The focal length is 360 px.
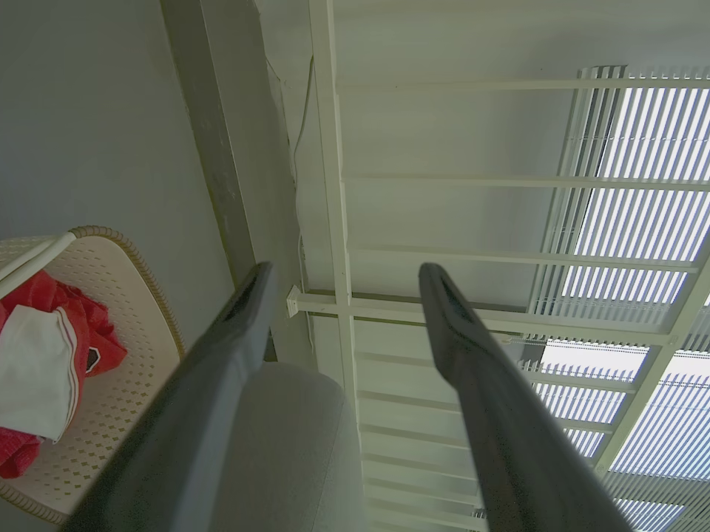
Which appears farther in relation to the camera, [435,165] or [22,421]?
[435,165]

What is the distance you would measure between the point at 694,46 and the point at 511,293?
66.1 centimetres

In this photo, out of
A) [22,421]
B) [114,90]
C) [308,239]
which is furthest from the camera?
[308,239]

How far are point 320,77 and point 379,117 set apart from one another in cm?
24.7

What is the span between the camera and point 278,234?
0.94 metres

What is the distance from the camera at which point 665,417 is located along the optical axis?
1152 millimetres

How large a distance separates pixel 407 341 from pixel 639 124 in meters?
0.89

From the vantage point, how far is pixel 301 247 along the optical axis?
3.695ft

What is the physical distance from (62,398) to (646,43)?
1.12 metres

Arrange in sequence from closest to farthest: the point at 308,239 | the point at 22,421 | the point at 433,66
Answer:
1. the point at 22,421
2. the point at 433,66
3. the point at 308,239

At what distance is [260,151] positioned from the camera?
2.653 feet

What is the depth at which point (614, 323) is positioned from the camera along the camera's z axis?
955 mm

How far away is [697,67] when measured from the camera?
2.277ft

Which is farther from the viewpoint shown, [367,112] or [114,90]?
[367,112]

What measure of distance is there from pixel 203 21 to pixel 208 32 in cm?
1.7

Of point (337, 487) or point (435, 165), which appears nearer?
point (337, 487)

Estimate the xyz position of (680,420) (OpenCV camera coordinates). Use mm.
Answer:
(1007, 481, 1149)

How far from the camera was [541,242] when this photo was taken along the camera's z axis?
1015mm

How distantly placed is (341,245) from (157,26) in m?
0.57

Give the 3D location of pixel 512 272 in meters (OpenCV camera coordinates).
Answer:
(0.434, 0.016, 1.026)

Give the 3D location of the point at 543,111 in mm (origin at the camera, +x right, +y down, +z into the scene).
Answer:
(438, -360, 851)

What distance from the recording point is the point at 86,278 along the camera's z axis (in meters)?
0.41

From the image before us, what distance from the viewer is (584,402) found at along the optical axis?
1.10m
